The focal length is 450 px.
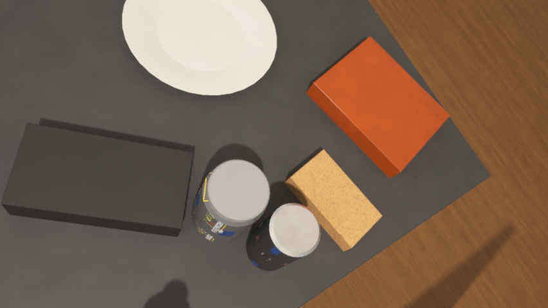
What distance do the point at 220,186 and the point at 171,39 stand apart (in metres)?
0.312

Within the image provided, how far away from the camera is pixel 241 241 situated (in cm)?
63.9

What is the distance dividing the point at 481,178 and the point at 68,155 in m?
0.684

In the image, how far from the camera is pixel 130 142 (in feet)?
1.942

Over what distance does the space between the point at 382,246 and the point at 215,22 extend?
0.459 meters

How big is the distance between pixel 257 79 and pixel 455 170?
0.390 metres

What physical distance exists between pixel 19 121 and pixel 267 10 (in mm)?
430

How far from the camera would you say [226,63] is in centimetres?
74.0

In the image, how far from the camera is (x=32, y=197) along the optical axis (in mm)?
531

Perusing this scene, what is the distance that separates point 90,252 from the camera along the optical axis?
0.575 metres

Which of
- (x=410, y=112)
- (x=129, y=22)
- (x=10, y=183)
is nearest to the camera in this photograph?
(x=10, y=183)

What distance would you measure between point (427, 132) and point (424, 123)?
17 millimetres

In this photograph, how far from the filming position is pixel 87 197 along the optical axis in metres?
0.549

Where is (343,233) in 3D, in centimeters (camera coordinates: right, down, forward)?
(10.3, 11.6, 66.1)

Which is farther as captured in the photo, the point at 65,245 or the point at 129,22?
the point at 129,22

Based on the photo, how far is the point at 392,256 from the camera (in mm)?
1415

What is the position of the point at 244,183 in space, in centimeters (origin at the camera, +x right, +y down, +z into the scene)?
(-3.5, 3.5, 54.2)

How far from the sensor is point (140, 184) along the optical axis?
575mm

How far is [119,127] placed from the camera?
0.648 meters

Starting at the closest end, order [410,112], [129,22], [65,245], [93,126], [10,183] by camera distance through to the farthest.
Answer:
1. [10,183]
2. [65,245]
3. [93,126]
4. [129,22]
5. [410,112]

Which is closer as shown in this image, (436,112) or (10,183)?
(10,183)

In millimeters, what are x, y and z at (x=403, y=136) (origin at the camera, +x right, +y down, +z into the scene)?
(216, -29, 753)

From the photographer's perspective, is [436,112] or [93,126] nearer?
[93,126]
